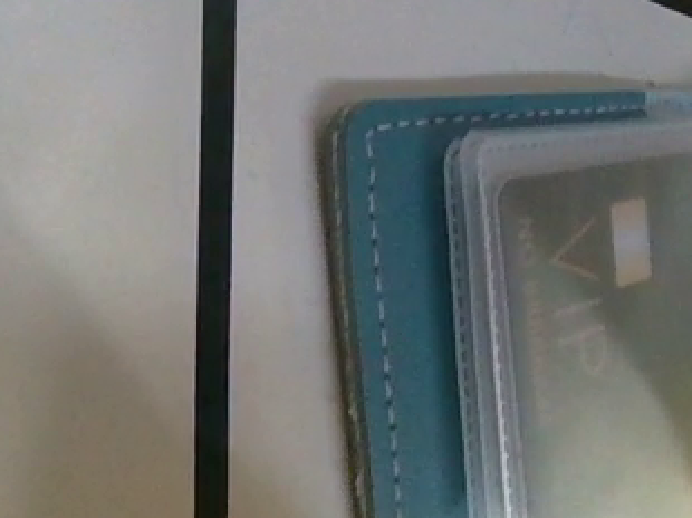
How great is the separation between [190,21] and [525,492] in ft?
0.21

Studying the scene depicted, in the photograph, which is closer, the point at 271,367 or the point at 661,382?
the point at 271,367

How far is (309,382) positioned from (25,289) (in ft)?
0.11

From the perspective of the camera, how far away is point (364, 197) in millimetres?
93

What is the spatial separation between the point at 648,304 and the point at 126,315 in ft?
0.25

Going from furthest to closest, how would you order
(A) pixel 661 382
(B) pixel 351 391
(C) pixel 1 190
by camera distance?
(A) pixel 661 382 → (B) pixel 351 391 → (C) pixel 1 190

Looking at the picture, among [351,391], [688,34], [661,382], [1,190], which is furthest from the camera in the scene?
[688,34]

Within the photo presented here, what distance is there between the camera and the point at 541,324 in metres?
0.11

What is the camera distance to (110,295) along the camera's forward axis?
80mm

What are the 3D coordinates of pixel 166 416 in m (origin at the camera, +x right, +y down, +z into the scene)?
(-0.017, 0.015, 0.084)

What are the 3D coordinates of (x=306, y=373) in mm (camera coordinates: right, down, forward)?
(-4, 12, 95)

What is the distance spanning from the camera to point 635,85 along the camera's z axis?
0.450ft

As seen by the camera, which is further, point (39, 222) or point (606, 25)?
point (606, 25)

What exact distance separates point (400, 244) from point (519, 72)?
0.04m

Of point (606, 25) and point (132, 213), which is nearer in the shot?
point (132, 213)

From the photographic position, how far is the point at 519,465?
0.10 meters

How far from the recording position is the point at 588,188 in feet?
0.37

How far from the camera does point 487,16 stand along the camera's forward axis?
4.49 inches

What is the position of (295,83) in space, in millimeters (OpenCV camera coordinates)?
(-5, -18, 94)

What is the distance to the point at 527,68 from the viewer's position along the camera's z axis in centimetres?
12.0

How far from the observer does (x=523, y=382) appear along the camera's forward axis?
10.4 cm

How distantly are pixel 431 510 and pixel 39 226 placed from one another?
53mm
